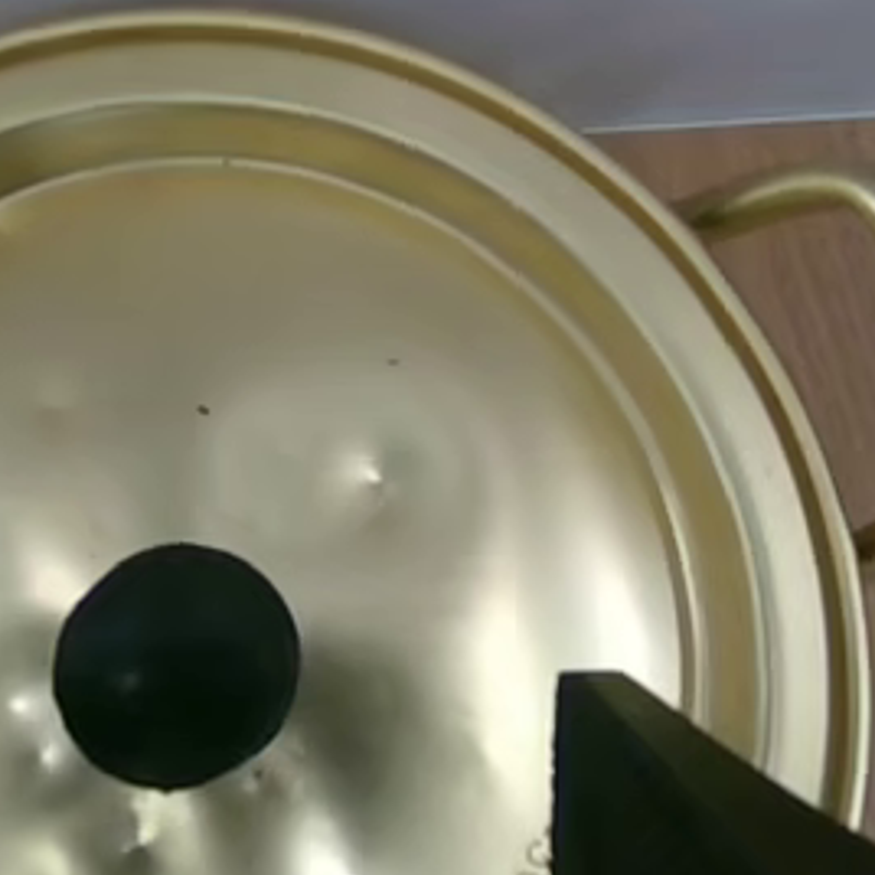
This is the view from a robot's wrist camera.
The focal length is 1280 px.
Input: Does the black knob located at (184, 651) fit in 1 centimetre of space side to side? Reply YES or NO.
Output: NO
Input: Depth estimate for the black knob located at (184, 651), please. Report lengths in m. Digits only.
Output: 0.150
